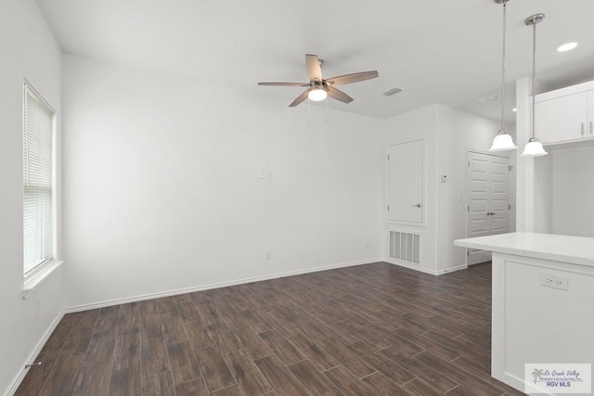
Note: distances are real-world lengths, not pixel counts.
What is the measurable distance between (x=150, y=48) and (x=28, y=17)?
1.00 m

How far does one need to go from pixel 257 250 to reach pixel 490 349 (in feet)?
9.87

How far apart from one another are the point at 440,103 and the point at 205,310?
4802 mm

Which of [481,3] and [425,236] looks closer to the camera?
[481,3]

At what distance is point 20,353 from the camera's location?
78.2 inches

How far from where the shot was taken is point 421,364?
211cm

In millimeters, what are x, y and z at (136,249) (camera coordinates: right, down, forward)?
(-2035, 661, 3404)

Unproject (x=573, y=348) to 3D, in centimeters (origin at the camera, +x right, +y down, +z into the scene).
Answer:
(168, 91, 163)

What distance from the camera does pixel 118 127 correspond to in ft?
10.8

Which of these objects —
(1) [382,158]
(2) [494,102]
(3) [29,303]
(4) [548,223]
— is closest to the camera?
(3) [29,303]

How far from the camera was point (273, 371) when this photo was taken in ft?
6.73

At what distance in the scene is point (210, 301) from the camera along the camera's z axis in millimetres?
3398

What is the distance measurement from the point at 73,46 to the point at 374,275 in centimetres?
503

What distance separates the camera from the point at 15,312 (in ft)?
6.22

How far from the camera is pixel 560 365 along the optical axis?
1.68 meters

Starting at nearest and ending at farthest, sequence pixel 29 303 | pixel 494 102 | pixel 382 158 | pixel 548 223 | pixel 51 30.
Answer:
pixel 29 303 → pixel 51 30 → pixel 548 223 → pixel 494 102 → pixel 382 158

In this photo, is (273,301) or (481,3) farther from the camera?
(273,301)

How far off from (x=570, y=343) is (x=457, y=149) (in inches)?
151

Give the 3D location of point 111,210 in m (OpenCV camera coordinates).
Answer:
(-2.26, 0.16, 3.27)

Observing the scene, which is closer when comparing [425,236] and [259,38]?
[259,38]

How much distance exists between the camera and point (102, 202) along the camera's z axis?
323cm

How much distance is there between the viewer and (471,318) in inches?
114

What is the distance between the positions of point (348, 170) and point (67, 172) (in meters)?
4.18
